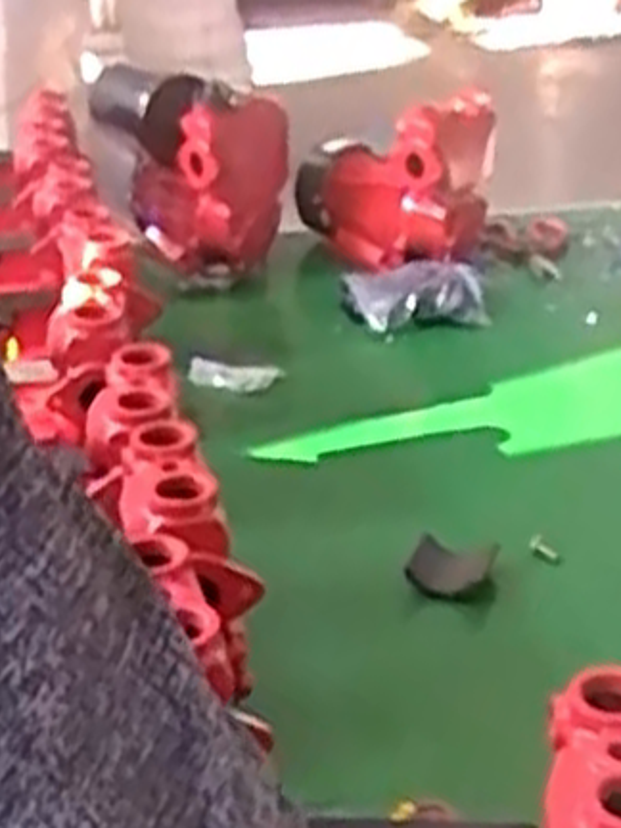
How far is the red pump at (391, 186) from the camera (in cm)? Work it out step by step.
Edges: (295, 177), (489, 176)
Actual span ≈ 24.2 cm
Apparent span = √((489 − 295)² + (177 − 176)²) = 194 px
Focal length ≈ 1450 px
Distance = focal length × actual span ÷ apparent span = 1450 × 24.2 ÷ 194 = 180.9 cm
